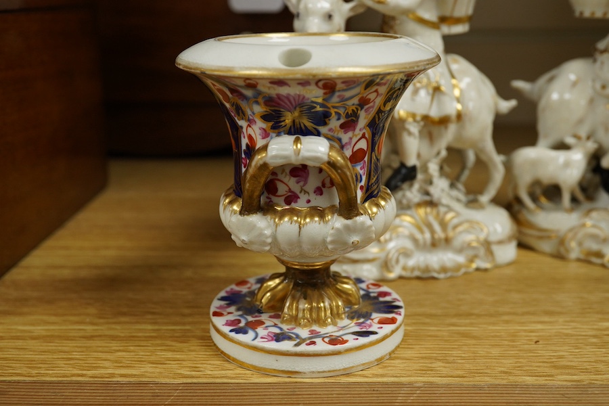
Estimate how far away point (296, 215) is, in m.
0.319
